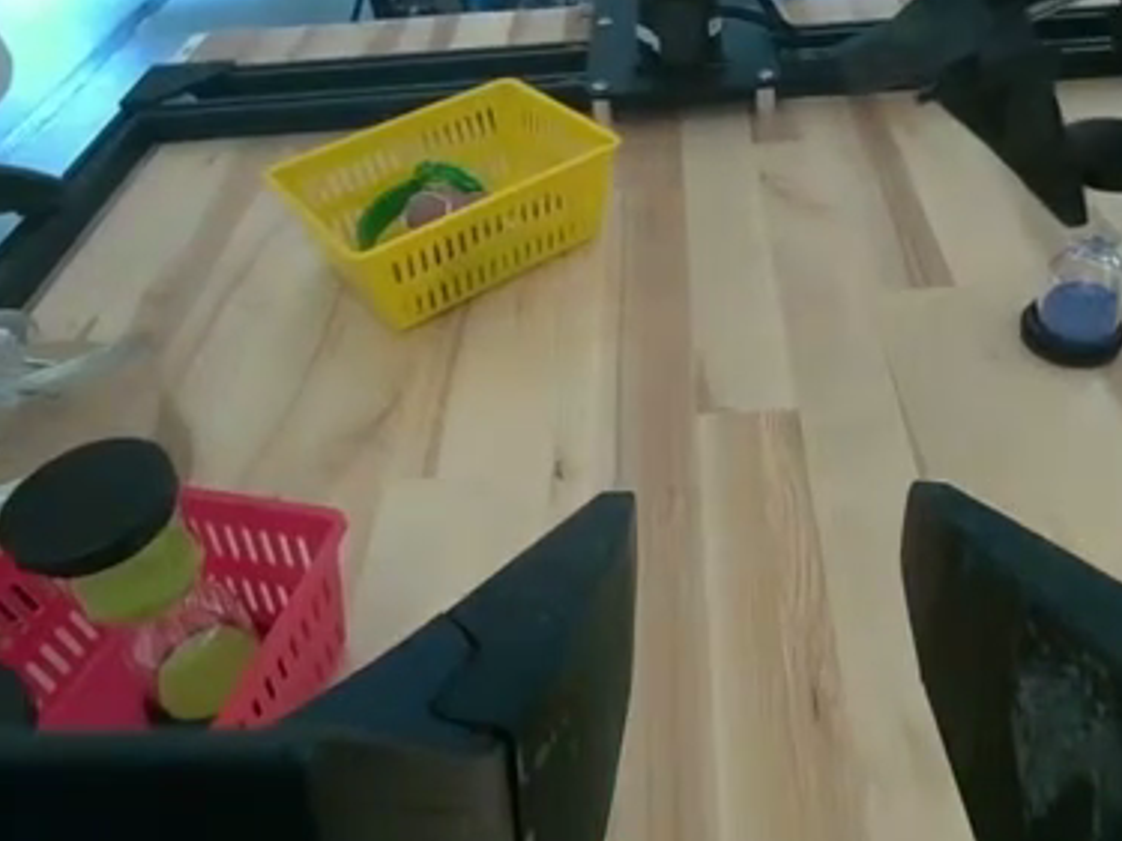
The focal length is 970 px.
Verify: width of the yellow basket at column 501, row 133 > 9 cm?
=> yes
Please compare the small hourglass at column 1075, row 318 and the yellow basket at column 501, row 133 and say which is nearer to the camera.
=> That would be the small hourglass.
